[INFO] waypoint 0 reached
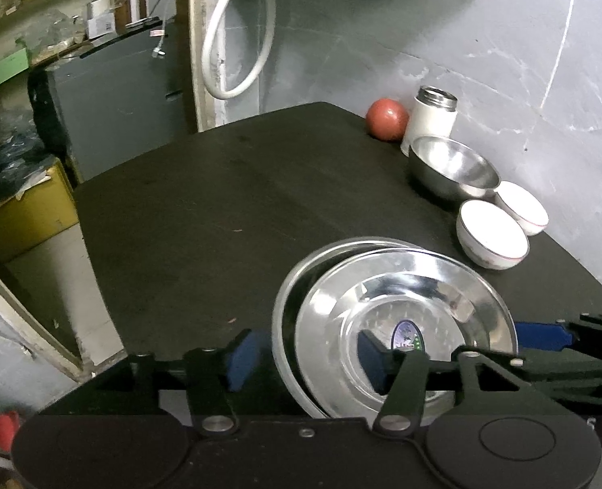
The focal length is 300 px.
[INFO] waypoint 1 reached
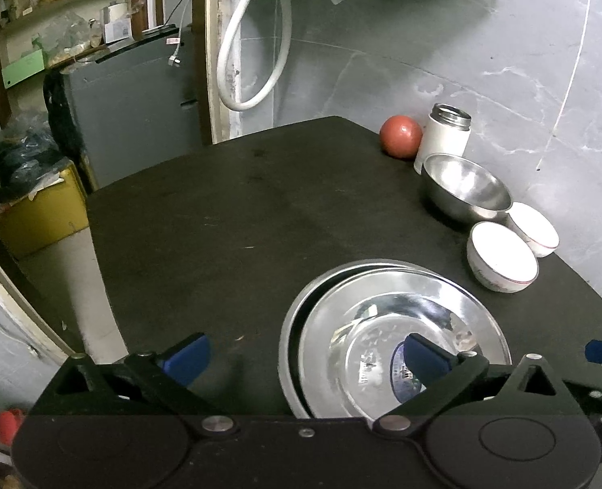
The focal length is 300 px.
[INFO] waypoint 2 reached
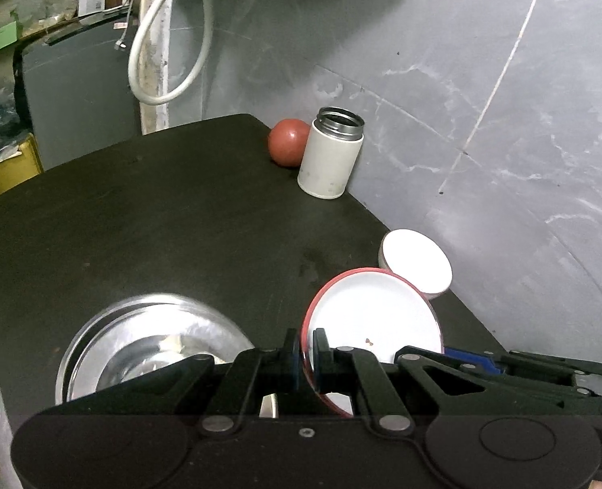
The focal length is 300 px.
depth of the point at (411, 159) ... 322 mm
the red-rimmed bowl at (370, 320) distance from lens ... 180 mm
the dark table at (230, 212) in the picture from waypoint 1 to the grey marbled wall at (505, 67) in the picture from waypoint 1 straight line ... 406 mm
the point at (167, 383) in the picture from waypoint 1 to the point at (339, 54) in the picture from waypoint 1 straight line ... 593 mm
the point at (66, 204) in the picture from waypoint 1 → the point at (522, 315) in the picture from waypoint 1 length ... 1696 mm
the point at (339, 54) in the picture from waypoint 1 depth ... 493 mm
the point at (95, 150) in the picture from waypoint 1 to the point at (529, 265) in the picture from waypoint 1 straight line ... 1106 mm
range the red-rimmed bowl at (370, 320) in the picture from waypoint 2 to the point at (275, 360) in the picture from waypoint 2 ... 93 mm
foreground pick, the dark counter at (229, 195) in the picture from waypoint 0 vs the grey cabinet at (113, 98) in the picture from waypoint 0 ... the dark counter
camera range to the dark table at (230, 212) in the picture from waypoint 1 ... 325 mm
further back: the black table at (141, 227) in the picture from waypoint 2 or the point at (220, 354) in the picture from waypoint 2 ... the black table at (141, 227) in the picture from waypoint 2
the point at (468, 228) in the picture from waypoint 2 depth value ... 296 mm
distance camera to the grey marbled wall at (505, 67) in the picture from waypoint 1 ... 283 mm
